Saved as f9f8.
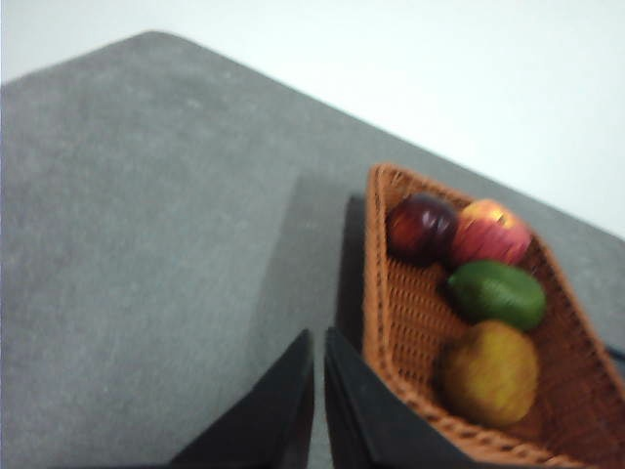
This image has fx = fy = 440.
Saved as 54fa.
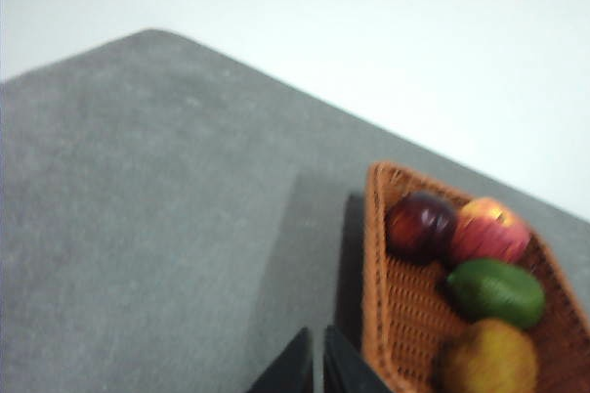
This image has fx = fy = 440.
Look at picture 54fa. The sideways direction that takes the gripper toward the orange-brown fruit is right.
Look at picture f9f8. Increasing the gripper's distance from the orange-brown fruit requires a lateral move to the left.
